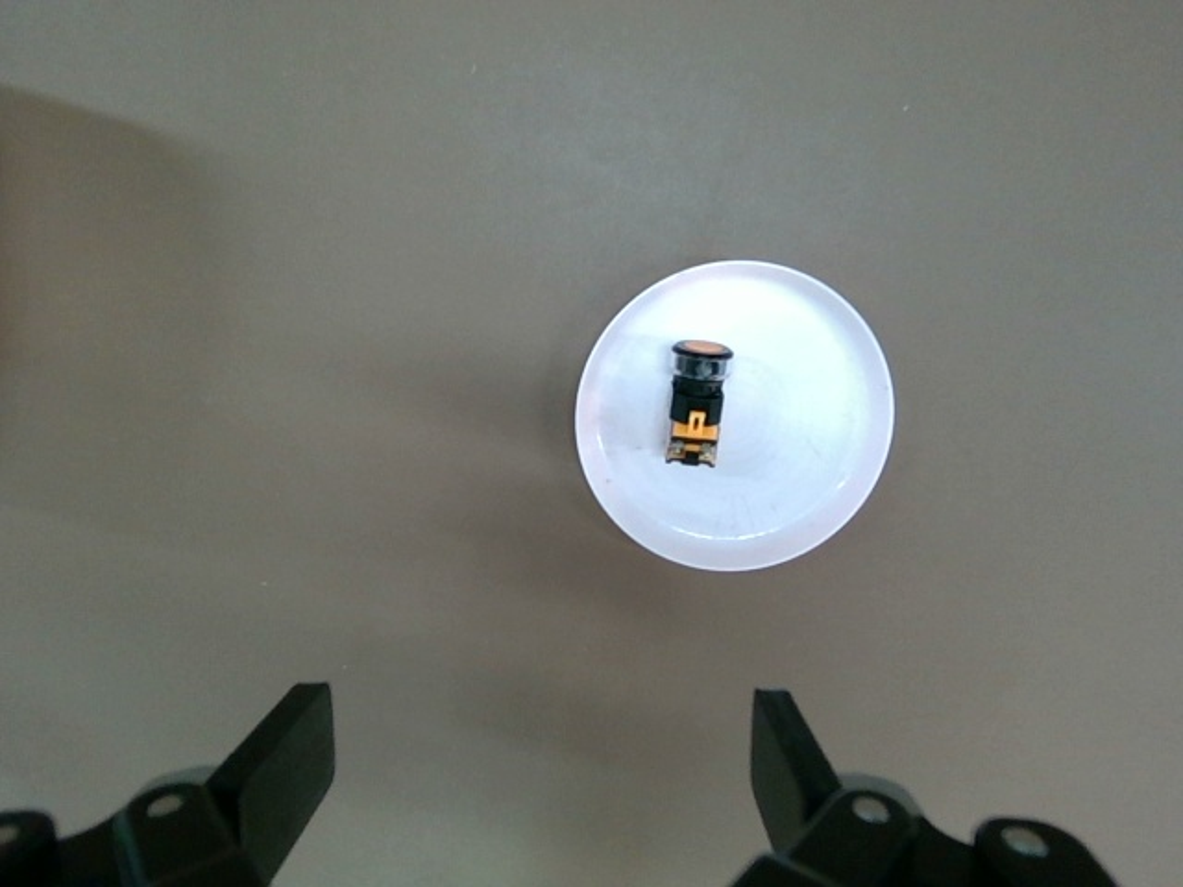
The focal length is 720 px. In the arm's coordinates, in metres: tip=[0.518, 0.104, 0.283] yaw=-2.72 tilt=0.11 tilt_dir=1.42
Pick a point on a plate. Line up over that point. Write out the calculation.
Plate: at (806, 424)
Going straight down, the gripper lands at: (600, 450)
Offset right in the picture ~ 0.124 m
Offset up in the picture ~ 0.015 m
Picture right, in the arm's axes = (cos(yaw), sin(yaw)) = (cos(-2.72), sin(-2.72)) = (-0.912, -0.409)
Picture up, in the arm's axes = (-sin(yaw), cos(yaw)) = (0.409, -0.912)
Move = offset right * picture right + offset up * picture up = 0.124 * (-0.912, -0.409) + 0.015 * (0.409, -0.912) = (-0.107, -0.064) m
Goal = tip + move = (0.518, 0.104) + (-0.107, -0.064) = (0.411, 0.040) m
Length of the move = sqrt((-0.107)**2 + (-0.064)**2) = 0.125 m
Lined up before moving (within 0.02 m)? 0.125 >= 0.02, so no
